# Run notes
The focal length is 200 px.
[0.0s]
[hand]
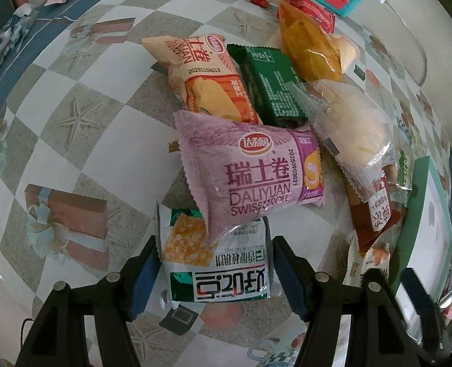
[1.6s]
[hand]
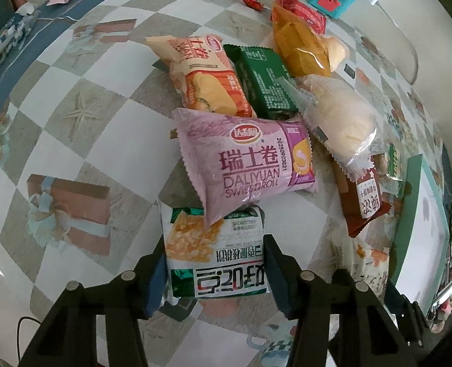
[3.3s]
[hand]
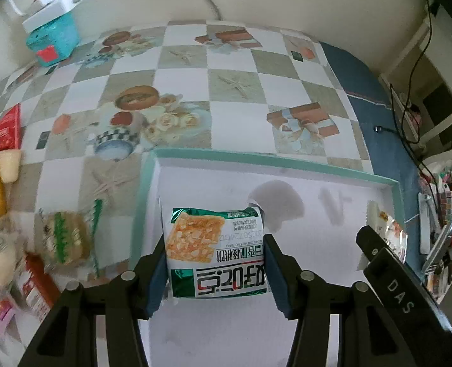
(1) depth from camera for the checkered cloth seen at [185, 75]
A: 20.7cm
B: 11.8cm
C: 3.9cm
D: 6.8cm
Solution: A
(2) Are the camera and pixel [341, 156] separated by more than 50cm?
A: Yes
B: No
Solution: B
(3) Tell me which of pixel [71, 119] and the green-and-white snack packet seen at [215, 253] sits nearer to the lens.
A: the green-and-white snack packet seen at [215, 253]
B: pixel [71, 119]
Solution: A
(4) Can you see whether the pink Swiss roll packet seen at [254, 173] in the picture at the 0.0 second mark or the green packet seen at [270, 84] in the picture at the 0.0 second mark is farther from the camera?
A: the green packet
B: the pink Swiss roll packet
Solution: A
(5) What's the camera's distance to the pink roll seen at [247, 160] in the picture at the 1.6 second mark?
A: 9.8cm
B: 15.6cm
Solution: A
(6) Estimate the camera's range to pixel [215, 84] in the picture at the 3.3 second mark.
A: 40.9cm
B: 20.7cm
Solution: B
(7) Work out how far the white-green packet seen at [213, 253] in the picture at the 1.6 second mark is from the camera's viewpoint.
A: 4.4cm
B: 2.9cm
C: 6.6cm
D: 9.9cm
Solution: D
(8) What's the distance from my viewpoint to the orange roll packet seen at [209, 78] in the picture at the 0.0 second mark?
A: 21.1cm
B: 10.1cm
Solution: B
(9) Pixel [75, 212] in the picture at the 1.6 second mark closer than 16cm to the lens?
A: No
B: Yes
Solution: B
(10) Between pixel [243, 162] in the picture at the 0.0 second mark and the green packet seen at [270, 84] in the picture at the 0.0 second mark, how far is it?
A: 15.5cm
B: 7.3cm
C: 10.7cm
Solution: B
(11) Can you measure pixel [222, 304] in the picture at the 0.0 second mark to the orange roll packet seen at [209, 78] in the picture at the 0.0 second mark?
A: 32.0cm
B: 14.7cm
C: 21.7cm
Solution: B
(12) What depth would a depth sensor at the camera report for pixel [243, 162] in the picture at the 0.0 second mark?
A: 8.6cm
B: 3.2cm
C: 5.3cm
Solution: A
